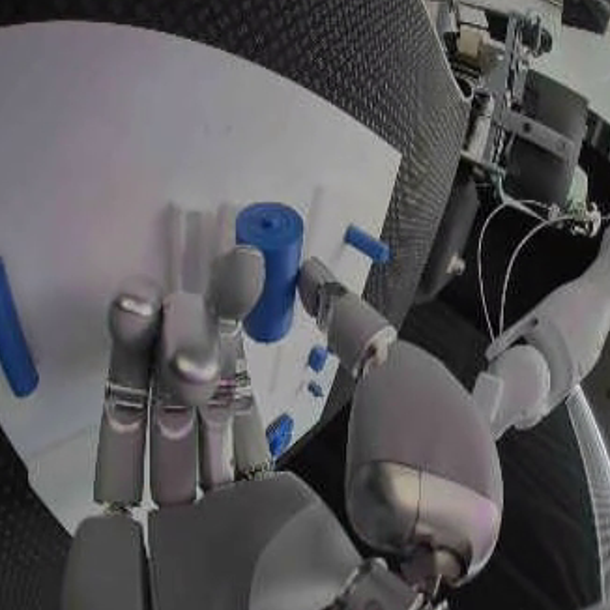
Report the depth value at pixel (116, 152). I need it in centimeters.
7.9
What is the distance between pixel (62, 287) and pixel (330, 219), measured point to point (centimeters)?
19.3
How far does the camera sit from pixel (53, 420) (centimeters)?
8.7
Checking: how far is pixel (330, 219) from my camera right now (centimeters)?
21.3
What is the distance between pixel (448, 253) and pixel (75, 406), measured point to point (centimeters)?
154.8
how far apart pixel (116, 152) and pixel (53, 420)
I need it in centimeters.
11.9
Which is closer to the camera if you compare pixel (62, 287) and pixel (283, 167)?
pixel (62, 287)
